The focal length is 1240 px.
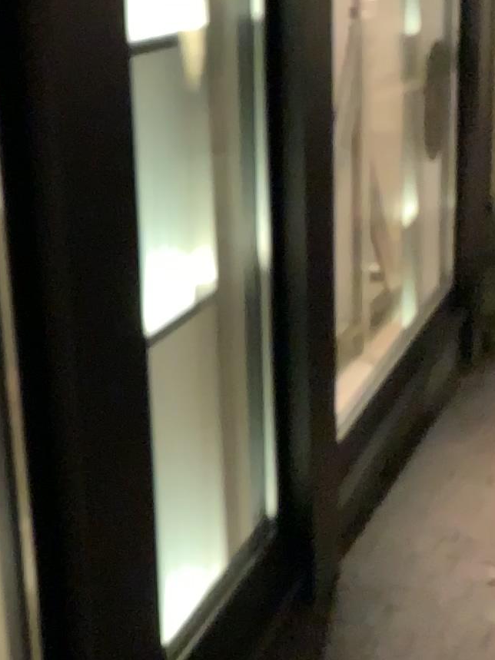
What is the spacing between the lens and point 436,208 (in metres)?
4.62

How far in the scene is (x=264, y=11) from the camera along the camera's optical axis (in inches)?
96.3

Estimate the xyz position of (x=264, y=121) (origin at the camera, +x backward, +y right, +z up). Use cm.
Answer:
(-253, 3, 43)

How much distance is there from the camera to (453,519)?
11.0ft

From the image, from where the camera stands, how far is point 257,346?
266cm

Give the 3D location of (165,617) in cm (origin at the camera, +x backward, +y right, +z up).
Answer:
(-247, -16, -57)

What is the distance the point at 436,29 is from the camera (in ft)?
14.5

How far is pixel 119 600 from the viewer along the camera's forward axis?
1.82 m

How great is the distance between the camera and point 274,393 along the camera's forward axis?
8.85 ft

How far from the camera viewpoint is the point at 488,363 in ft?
15.5

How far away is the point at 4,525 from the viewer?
1.75 metres
